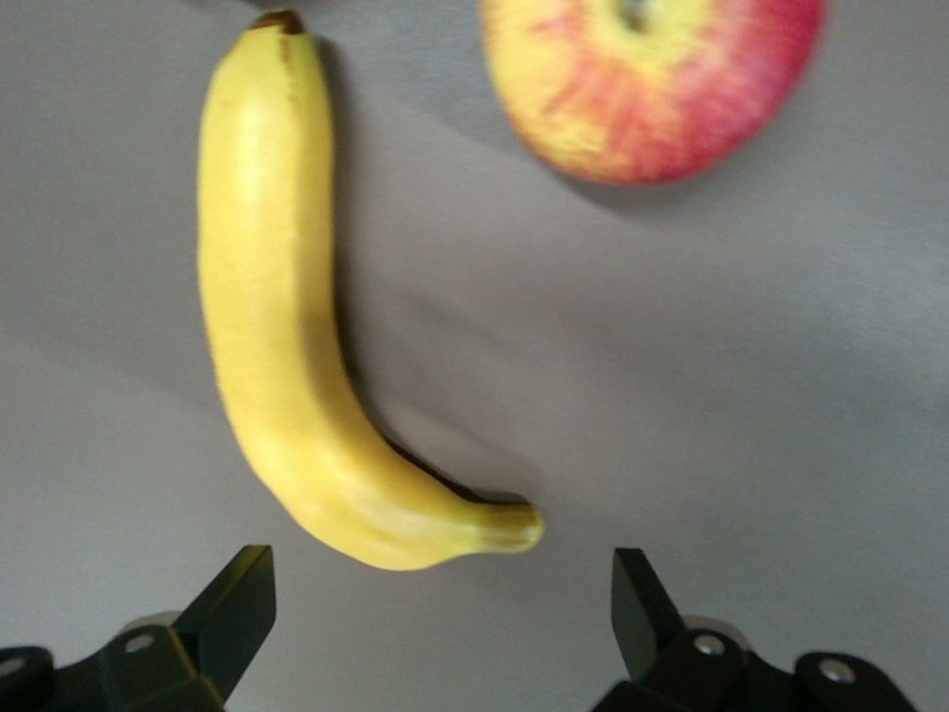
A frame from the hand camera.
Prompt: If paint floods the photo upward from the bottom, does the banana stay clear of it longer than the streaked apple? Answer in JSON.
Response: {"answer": "no"}

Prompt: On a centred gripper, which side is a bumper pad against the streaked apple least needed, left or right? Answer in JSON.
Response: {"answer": "left"}

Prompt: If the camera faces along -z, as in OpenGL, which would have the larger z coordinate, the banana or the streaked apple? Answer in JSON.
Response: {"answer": "the streaked apple"}

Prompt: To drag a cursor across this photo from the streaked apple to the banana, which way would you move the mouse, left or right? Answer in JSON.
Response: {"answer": "left"}

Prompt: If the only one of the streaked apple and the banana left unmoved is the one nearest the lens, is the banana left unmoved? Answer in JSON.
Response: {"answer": "no"}

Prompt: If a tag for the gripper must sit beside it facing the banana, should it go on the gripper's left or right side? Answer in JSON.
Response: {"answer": "left"}

